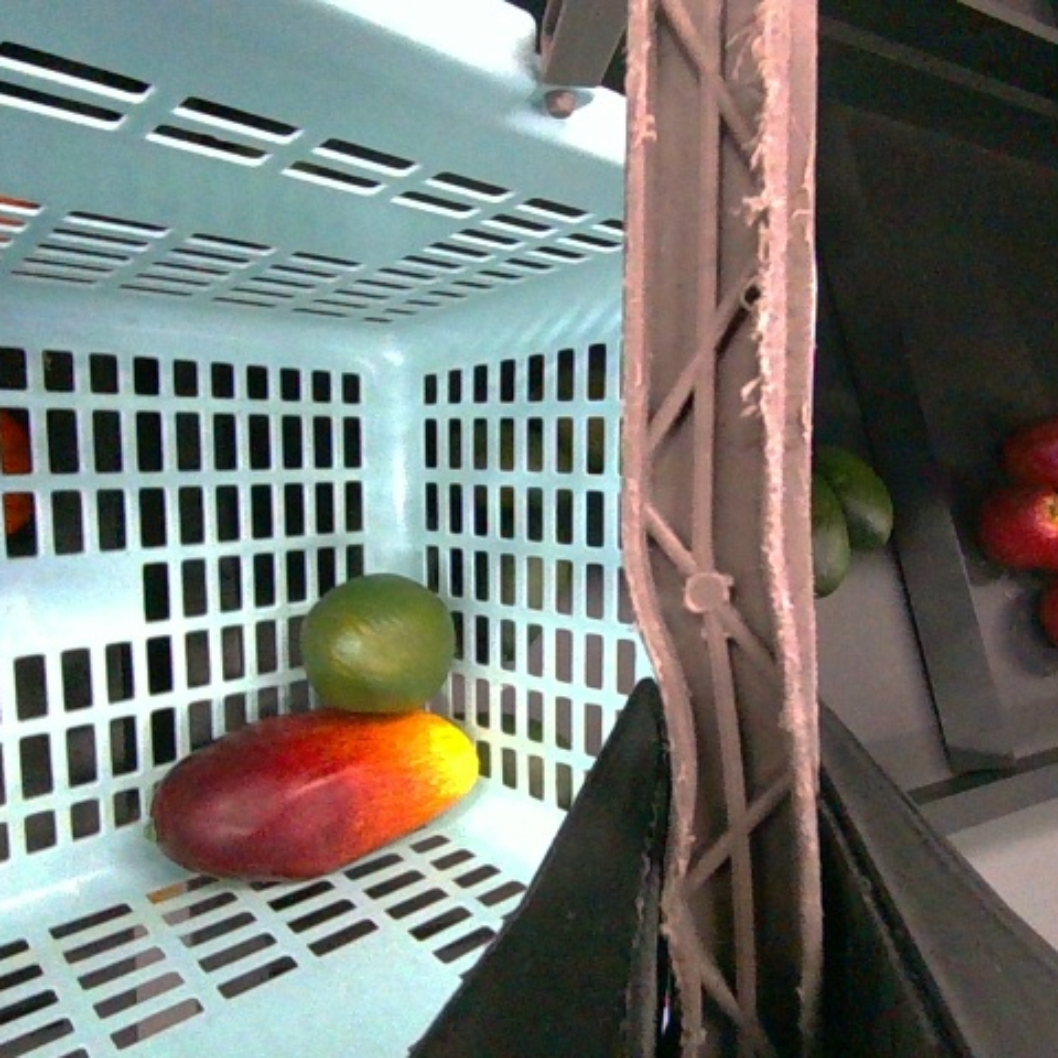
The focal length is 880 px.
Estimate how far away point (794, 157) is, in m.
0.074
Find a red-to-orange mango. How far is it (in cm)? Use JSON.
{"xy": [314, 790], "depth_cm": 30.9}
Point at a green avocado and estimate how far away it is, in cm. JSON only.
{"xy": [382, 642], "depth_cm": 32.9}
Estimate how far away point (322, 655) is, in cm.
32.6
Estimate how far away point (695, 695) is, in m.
0.075
